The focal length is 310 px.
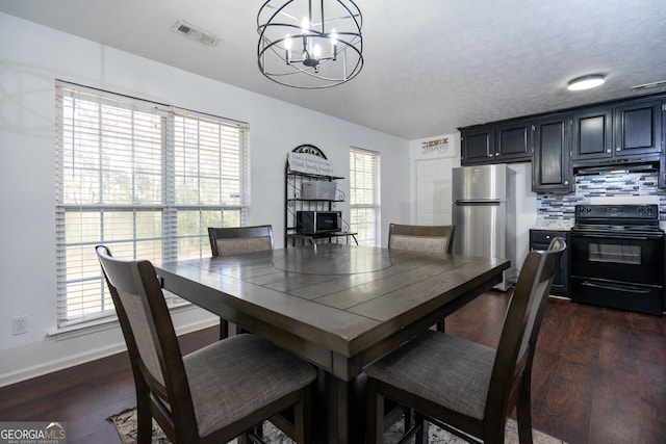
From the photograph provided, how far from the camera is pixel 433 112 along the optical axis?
159 inches

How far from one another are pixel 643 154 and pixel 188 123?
15.8ft

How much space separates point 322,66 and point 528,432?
276cm

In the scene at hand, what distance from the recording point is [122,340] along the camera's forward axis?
248 centimetres

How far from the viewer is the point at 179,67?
108 inches

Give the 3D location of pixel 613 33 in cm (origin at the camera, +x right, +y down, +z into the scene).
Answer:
(201, -135, 220)

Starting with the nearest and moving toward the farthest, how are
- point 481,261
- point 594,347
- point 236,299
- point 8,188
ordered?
point 236,299 → point 481,261 → point 8,188 → point 594,347

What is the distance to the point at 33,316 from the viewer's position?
212 centimetres

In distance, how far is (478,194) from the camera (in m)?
4.21

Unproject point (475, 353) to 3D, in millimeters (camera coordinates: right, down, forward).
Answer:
(540, 499, 1170)

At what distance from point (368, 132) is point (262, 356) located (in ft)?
13.7

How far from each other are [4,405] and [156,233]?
1.39m

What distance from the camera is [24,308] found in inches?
82.4

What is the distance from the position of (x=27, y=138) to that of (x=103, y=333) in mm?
1492

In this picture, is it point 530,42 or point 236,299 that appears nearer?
point 236,299

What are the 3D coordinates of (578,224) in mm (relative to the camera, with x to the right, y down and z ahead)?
(3041, 26, 3816)

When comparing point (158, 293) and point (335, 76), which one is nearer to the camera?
point (158, 293)

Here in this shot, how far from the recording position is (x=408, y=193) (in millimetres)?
5621

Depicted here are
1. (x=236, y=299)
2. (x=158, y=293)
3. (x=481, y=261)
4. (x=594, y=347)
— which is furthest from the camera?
(x=594, y=347)

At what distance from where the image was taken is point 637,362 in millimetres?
2240

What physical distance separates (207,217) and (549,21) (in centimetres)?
317

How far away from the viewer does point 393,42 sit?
2338mm

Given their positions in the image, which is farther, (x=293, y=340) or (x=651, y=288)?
(x=651, y=288)
